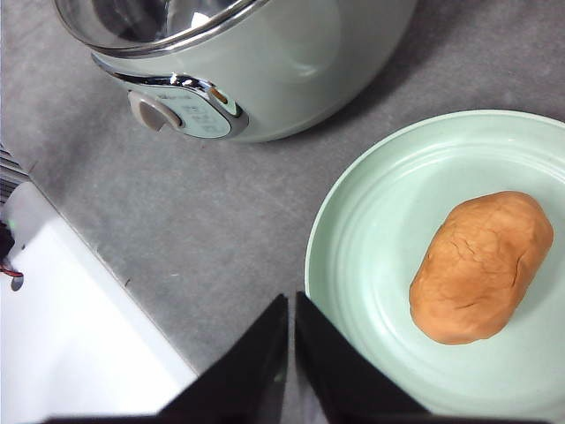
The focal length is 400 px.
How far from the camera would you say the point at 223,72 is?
23.3 cm

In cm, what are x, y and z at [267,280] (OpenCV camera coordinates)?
(-1.7, 5.4, 30.7)

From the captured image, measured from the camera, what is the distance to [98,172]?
418 mm

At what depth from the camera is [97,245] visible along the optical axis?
0.390m

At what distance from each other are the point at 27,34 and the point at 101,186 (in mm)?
315

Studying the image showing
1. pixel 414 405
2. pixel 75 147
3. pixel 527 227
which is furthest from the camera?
pixel 75 147

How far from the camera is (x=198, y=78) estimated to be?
9.33 inches

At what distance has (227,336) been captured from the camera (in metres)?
0.307

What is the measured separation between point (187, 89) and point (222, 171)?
11.6cm

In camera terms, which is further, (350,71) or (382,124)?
(382,124)

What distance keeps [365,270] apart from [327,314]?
0.040 metres

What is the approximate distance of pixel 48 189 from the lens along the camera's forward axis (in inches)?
17.51

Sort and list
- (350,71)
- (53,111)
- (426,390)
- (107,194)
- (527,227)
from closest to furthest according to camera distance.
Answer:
(527,227) → (426,390) → (350,71) → (107,194) → (53,111)

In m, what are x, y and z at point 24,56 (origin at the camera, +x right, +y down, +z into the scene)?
(-0.361, -0.210, 0.542)

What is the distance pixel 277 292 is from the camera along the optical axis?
30.1 cm

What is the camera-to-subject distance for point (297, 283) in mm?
296

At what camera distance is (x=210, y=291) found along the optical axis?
325mm

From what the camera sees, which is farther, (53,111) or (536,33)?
(53,111)

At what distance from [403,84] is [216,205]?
0.592 ft

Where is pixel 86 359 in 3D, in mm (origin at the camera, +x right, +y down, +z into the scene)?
(-181, 131, 356)

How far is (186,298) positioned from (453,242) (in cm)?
21.9

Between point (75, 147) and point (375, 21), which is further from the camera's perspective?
point (75, 147)

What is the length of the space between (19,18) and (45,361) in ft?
1.622
